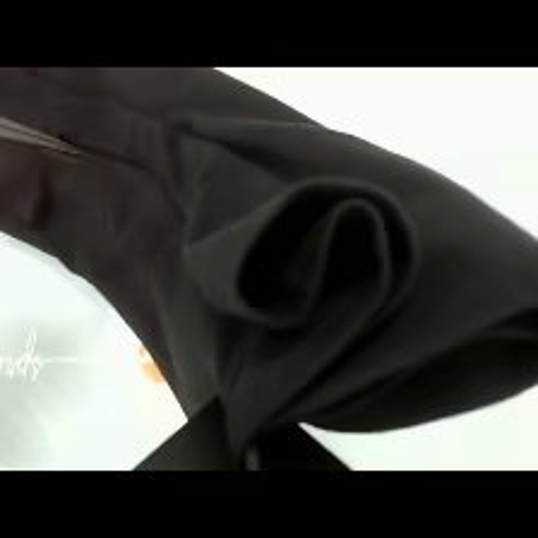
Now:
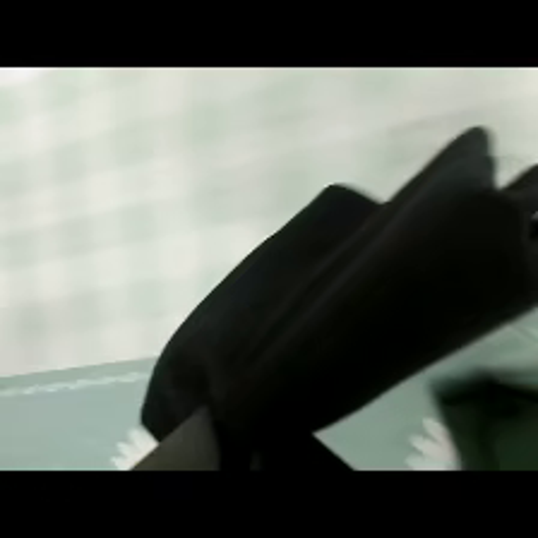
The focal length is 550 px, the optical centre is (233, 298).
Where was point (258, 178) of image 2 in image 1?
out of view
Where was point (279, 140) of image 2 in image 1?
out of view
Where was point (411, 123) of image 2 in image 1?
out of view
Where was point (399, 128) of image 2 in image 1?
out of view
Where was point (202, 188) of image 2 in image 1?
out of view
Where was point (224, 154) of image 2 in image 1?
out of view
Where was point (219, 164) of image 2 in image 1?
out of view
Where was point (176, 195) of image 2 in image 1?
out of view
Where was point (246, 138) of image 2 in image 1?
out of view
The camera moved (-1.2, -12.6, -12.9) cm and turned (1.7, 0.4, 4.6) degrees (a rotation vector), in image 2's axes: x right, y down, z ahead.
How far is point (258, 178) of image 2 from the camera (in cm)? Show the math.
In image 1: out of view, so can't triangulate
Estimated depth ≈ 49.5 cm
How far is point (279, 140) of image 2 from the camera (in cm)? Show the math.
In image 1: out of view, so can't triangulate
Estimated depth ≈ 48.4 cm
